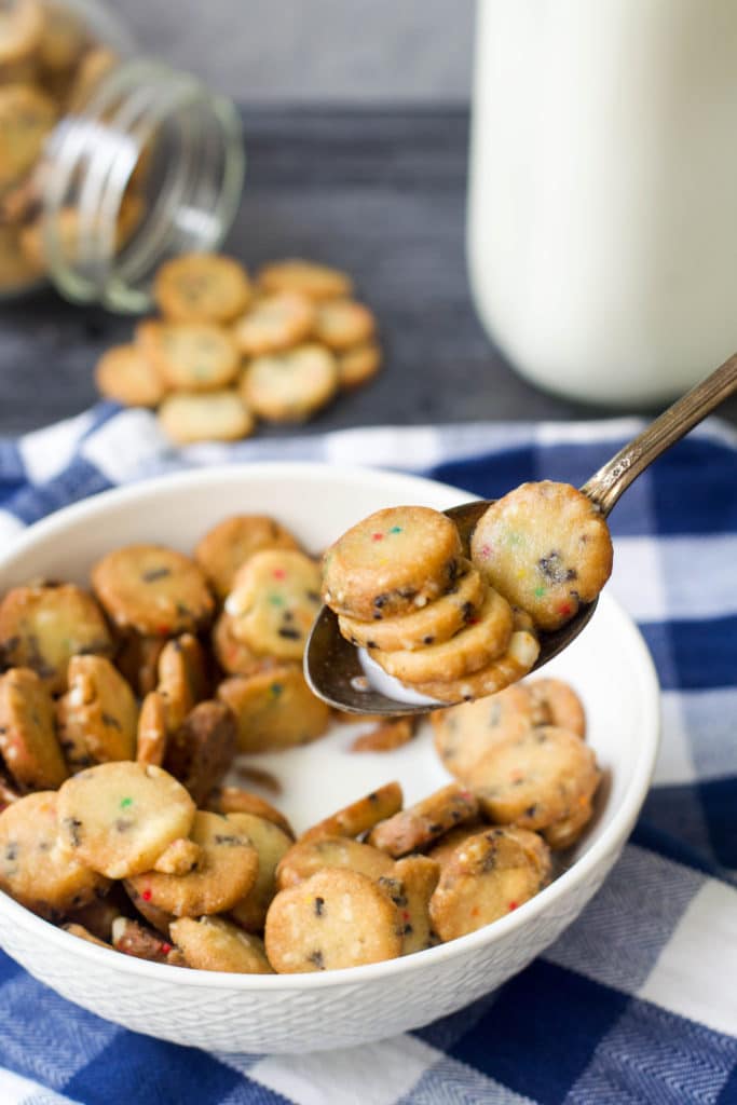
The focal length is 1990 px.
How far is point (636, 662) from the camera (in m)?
0.410
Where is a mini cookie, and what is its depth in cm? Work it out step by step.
Pixel: (544, 550)
Opposite edges: (504, 496), (584, 602)
Apparent size = sqrt((584 - 504)**2 + (602 - 496)**2) = 133 px
True size ~ 2.5 cm
Depth = focal length * true size / apparent size = 1990 * 2.5 / 133 = 37.4 cm
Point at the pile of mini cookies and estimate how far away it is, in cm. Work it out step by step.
Pixel: (466, 587)
Opposite edges: (338, 623), (610, 547)
Apparent size = sqrt((610 - 338)**2 + (623 - 547)**2) = 282 px
True size ~ 5.2 cm
Depth = focal length * true size / apparent size = 1990 * 5.2 / 282 = 36.7 cm
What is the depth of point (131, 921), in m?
0.381
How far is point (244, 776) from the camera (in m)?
0.438
